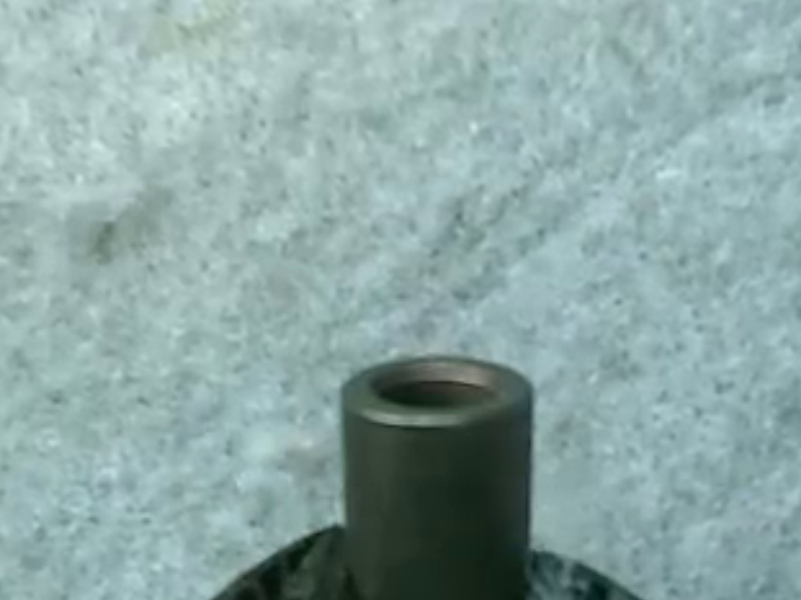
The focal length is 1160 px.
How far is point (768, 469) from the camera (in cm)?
15.3
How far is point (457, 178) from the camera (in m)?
0.166
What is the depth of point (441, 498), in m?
0.105
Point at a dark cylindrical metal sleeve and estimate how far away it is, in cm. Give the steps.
Pixel: (436, 428)
Opposite edges: (346, 553), (526, 553)
Span in the image = 526 - 346 = 180 px
True span ~ 1.7 cm
Distance from the camera = focal length * true span / span in the image = 1160 * 1.7 / 180 = 11.0 cm
